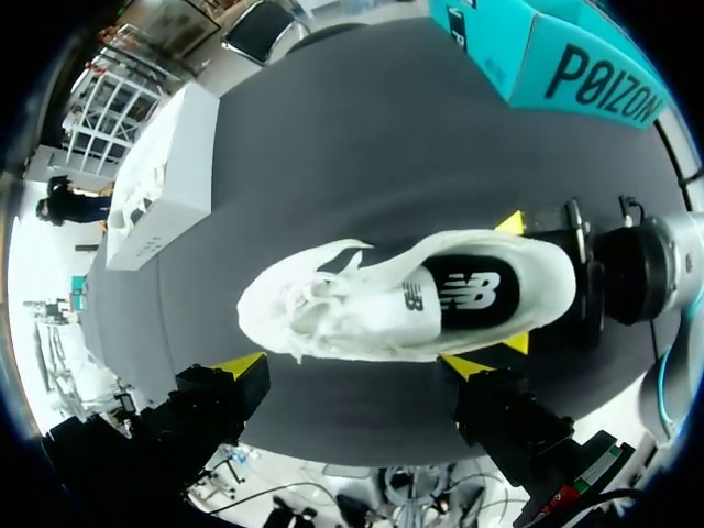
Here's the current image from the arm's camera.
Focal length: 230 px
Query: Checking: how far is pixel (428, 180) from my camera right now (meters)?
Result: 0.221 m
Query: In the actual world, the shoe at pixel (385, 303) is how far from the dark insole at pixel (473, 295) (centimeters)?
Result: 7.9 cm
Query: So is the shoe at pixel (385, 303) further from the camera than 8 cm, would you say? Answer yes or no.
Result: Yes
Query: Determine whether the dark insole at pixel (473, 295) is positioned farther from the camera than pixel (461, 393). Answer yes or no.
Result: Yes
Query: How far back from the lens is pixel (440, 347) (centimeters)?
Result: 13.7 cm
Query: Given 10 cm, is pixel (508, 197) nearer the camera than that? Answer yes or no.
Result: No
